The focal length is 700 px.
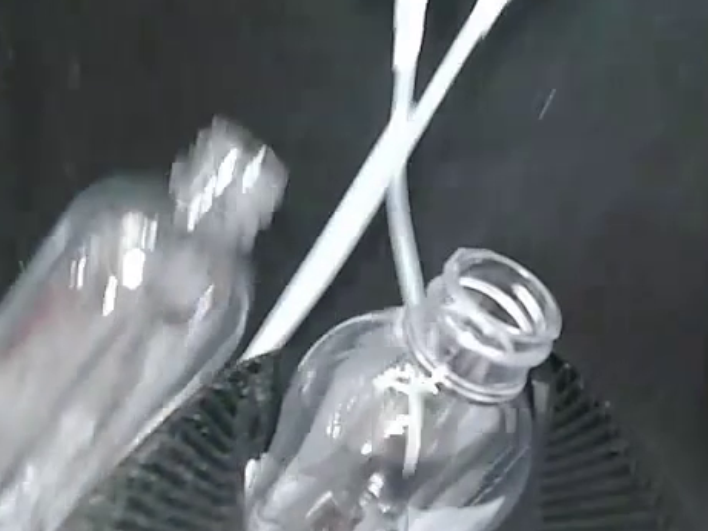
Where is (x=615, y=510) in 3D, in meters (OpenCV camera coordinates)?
(0.035, 0.033, 0.092)

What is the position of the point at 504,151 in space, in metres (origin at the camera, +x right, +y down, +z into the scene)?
(0.033, -0.025, 0.151)

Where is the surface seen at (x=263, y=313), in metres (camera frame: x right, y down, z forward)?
(-0.021, 0.011, 0.164)

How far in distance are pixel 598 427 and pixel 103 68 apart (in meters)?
0.12

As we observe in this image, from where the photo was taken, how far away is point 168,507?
0.10 m

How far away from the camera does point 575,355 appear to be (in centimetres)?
16.6

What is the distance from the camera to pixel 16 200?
0.518 feet

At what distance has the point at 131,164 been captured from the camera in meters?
0.15

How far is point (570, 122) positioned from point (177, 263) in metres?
0.09

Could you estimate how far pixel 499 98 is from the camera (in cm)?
14.7

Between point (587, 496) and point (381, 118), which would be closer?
point (587, 496)

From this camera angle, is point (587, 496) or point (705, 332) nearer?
point (587, 496)

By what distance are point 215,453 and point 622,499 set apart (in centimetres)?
5.9

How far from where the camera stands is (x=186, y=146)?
0.15 metres

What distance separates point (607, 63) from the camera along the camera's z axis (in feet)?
0.47

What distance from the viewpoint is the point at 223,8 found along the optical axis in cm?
14.3

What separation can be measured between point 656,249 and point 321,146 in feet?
0.26

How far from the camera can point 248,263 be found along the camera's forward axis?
16.0 cm

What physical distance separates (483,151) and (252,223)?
5.3 centimetres

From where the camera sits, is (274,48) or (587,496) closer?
(587,496)

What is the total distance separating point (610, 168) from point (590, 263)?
0.02 metres
